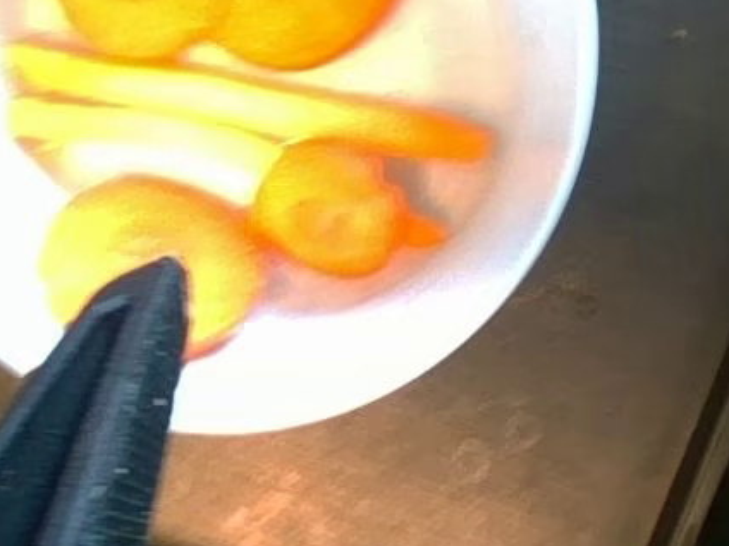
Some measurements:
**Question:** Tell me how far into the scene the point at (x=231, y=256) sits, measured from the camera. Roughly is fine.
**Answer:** ~8 inches.

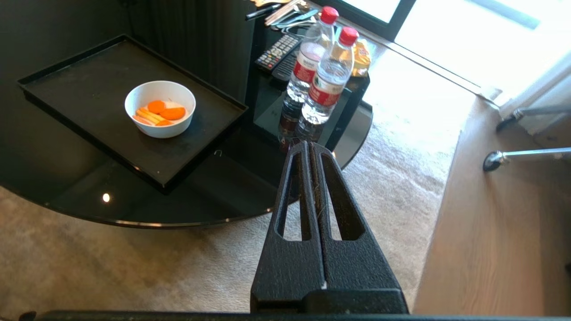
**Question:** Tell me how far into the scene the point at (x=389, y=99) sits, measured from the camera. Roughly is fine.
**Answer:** ~58 inches.

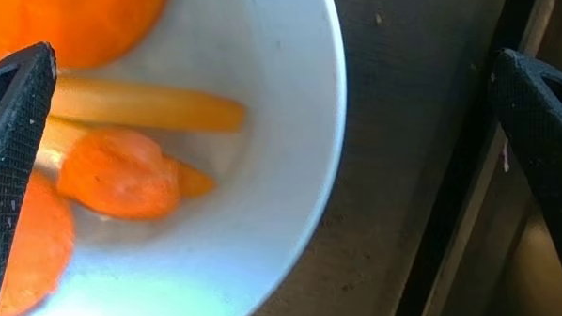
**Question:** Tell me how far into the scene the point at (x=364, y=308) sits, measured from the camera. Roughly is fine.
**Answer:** ~7 inches.

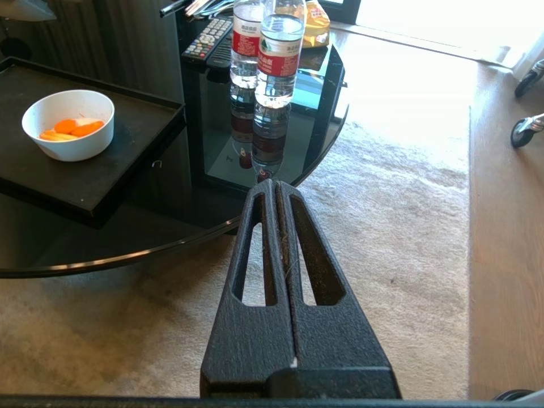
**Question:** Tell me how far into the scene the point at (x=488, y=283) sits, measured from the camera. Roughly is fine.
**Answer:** ~38 inches.

